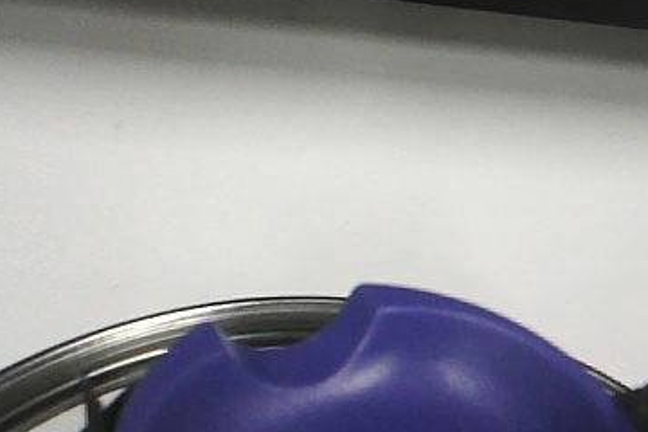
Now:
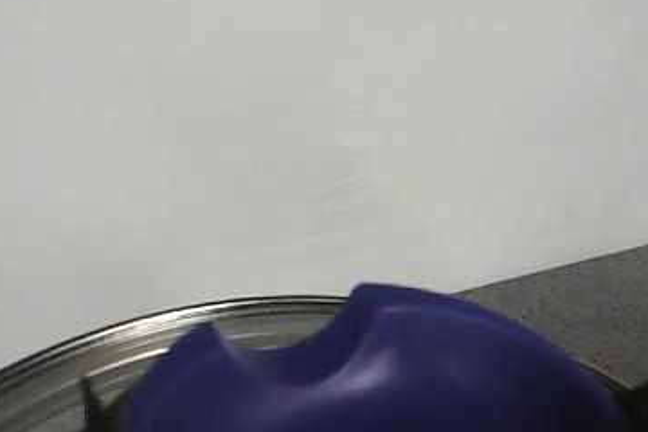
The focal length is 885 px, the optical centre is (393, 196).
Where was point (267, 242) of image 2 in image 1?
out of view
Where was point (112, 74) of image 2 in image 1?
hidden
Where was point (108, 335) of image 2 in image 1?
moved
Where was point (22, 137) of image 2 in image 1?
hidden
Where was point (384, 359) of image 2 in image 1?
moved
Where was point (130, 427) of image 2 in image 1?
on the gripper
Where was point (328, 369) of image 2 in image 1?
on the gripper
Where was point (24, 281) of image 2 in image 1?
out of view
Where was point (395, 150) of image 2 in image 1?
out of view
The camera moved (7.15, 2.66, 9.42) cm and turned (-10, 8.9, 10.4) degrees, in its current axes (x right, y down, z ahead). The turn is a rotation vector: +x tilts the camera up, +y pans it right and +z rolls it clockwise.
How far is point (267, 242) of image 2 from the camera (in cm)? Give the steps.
Match in image 1: out of view, so can't triangulate
Depth by eye ≈ 41.0 cm
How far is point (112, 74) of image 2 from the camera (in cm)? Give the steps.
Match in image 1: hidden, so can't triangulate
Depth by eye ≈ 34.4 cm
